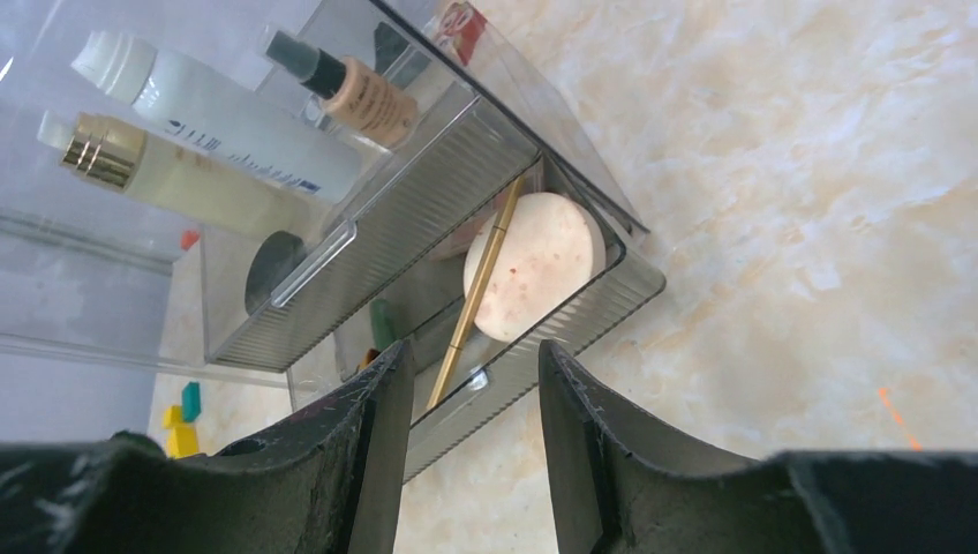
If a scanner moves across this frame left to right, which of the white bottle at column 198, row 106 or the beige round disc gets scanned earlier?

the white bottle

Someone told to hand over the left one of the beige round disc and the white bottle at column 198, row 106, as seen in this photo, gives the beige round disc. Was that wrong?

yes

